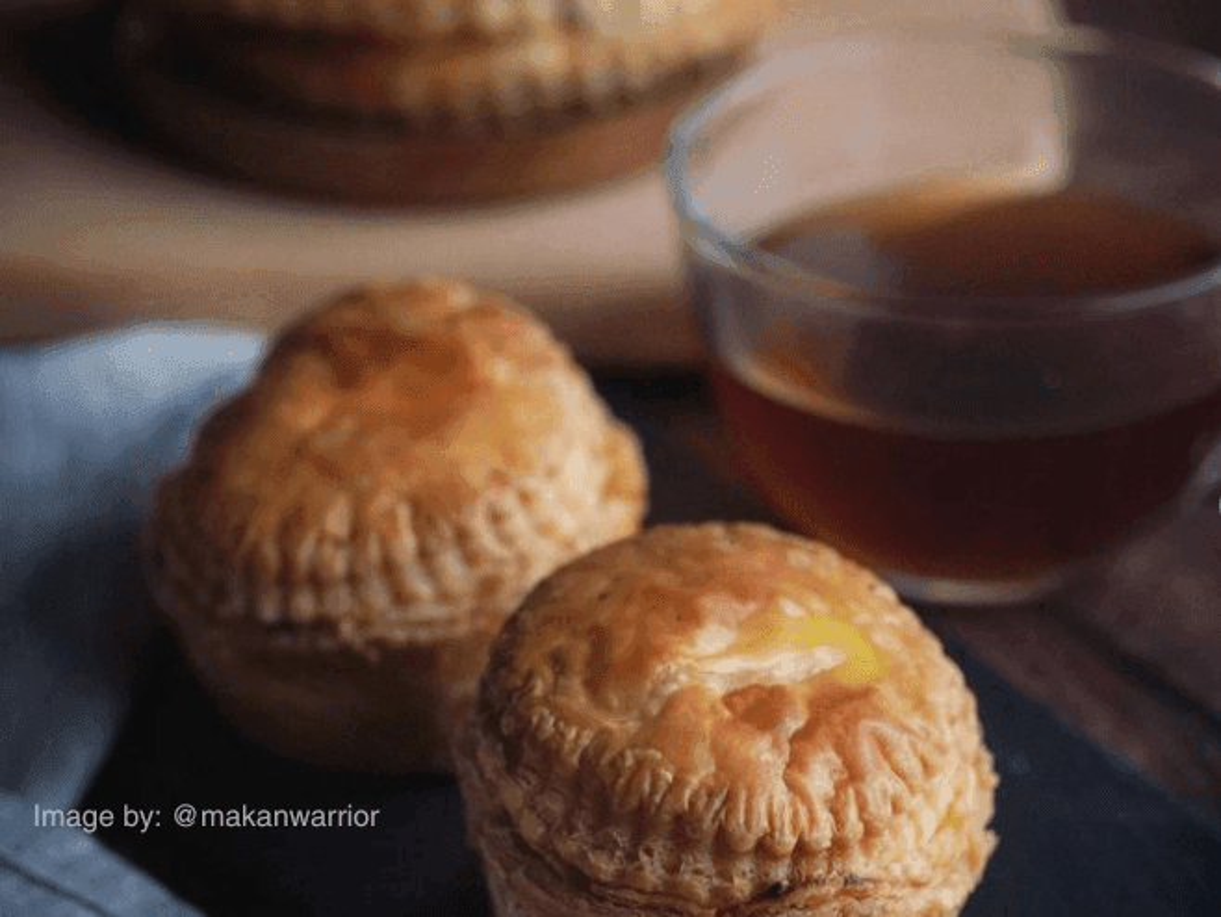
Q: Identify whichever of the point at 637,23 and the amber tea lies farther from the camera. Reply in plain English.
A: I'd go with the point at 637,23.
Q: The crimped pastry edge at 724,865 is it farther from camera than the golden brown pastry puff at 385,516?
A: no
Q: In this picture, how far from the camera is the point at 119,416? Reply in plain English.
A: It's 45.8 cm away.
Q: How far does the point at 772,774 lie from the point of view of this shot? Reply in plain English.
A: 33.4 cm, roughly.
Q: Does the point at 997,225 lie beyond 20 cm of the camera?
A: yes
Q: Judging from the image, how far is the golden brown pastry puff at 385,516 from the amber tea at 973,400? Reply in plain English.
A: Estimated: 9.6 cm.
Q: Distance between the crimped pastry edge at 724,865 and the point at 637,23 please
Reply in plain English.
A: About 20.2 cm, straight-line.
